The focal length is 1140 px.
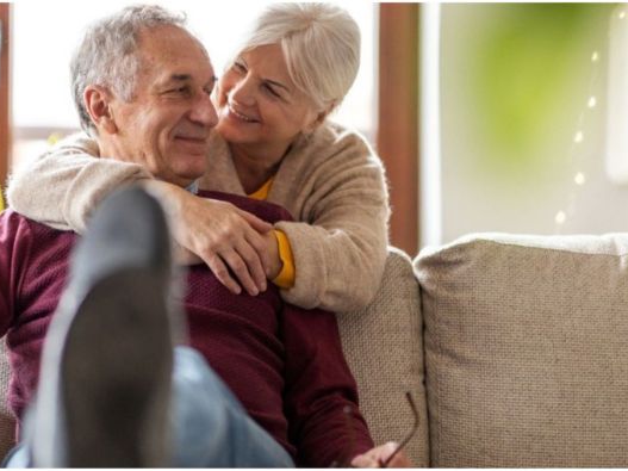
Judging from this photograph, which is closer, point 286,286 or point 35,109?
point 286,286

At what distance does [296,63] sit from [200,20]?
1605mm

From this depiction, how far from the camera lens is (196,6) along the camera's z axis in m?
3.53

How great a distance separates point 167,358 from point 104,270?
10cm

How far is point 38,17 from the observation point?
3.50 m

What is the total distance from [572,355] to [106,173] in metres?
0.82

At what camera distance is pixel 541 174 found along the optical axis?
11.2 ft

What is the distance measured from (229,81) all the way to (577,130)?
1685 millimetres

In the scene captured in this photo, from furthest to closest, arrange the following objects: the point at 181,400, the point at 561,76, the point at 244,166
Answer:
the point at 561,76
the point at 244,166
the point at 181,400

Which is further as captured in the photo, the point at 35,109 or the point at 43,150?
the point at 35,109

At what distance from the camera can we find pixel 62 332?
3.37 ft

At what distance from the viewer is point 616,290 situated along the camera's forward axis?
194 centimetres

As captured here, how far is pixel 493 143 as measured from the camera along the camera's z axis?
11.1 ft

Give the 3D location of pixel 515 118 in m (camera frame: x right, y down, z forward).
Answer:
(0.60, -0.35, 3.41)

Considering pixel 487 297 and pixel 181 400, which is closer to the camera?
pixel 181 400

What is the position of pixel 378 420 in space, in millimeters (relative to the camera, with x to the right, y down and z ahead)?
(105, 302, 1860)

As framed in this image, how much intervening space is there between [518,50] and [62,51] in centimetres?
140

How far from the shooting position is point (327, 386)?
169 cm

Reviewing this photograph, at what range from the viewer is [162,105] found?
1800 mm

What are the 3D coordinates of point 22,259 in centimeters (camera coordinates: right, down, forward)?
(-45, 4, 175)

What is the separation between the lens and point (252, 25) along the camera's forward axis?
2.03 meters

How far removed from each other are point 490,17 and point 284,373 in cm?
193

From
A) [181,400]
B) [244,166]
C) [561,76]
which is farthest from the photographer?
[561,76]
